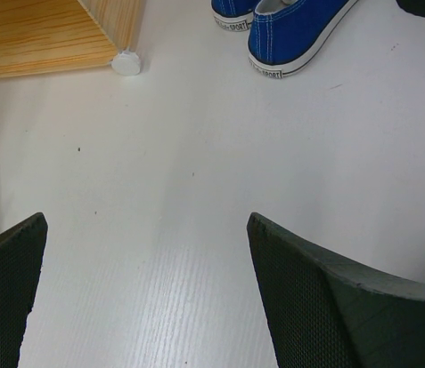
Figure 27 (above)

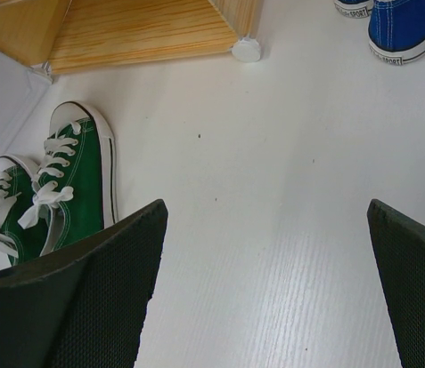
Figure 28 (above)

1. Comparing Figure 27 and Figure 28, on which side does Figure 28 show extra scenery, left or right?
left
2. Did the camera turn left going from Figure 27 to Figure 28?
yes
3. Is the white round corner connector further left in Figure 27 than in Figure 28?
yes
